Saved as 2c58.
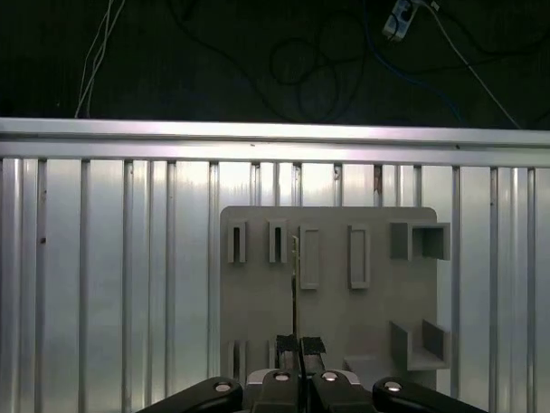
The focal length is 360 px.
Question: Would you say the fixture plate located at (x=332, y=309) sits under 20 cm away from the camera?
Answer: no

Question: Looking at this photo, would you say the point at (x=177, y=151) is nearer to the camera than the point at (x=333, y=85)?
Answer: yes

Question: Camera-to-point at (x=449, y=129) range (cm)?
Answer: 36 cm

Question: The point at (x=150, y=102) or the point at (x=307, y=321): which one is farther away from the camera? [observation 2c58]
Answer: the point at (x=150, y=102)

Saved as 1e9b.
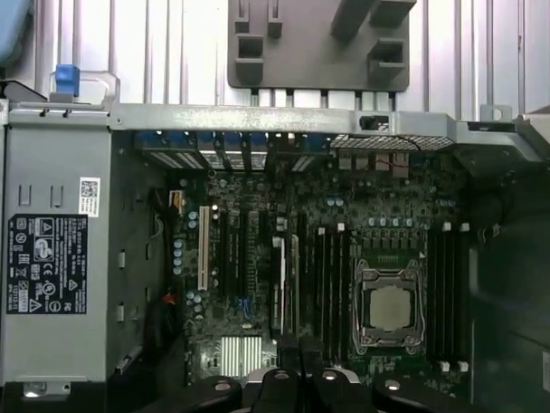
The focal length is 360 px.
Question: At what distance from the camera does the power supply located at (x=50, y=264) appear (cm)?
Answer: 23 cm

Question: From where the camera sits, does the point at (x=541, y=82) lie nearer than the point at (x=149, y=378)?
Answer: no

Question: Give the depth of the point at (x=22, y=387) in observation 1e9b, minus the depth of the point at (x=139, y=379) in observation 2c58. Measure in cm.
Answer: -11 cm

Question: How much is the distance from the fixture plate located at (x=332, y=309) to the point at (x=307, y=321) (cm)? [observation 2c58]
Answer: 3 cm

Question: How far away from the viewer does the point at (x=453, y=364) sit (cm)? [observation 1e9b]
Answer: 37 cm

